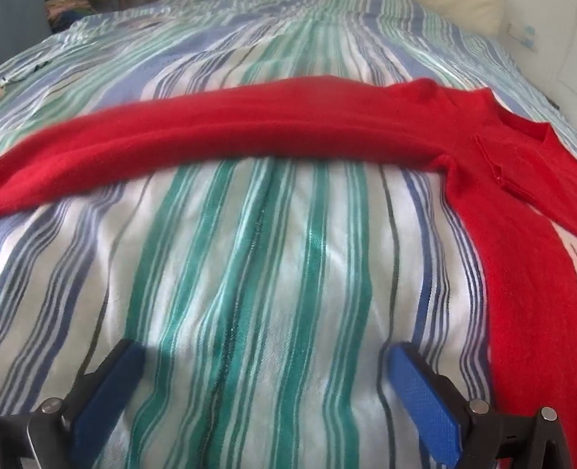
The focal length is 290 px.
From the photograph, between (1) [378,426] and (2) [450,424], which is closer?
(2) [450,424]

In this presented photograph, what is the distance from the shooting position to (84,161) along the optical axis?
12.4 centimetres

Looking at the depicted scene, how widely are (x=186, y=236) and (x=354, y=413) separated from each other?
0.293ft

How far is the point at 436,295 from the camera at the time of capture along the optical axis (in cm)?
11.0

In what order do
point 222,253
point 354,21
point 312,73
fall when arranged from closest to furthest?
point 222,253
point 312,73
point 354,21

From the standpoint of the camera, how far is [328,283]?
0.105m

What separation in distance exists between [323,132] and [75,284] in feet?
0.461

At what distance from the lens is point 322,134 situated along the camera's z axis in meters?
0.151

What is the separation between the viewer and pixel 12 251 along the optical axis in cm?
9.5

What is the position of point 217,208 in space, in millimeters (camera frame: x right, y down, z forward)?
(-30, -11, 121)

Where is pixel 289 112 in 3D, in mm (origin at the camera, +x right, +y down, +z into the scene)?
(1, -72, 162)

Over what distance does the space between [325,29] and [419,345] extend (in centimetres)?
56.1

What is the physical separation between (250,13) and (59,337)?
0.735 meters

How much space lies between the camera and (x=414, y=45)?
63.4 centimetres

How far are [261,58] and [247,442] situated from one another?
1.029ft

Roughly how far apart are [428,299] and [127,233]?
12.8 centimetres

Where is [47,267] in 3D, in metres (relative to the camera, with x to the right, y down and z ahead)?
(-0.104, 0.012, 0.094)

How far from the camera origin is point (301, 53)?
29.9 cm

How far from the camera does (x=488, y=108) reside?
255 millimetres

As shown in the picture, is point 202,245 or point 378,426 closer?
point 378,426

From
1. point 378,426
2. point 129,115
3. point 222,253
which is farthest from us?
point 129,115

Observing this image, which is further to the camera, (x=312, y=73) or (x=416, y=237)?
(x=312, y=73)

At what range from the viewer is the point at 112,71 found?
0.823ft
